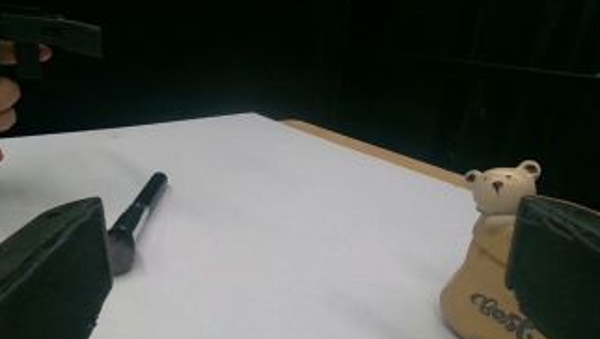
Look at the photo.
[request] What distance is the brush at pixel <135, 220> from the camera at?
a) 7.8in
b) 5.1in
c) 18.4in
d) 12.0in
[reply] d)
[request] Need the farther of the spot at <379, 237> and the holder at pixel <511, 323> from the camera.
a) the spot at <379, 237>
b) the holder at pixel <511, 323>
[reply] a)
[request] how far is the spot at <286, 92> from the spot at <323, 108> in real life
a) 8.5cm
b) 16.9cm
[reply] b)
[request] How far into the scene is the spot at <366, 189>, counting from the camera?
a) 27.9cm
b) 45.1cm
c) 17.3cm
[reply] b)
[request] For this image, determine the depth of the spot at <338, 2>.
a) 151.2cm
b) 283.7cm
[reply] a)
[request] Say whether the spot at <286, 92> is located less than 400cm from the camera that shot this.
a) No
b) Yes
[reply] b)
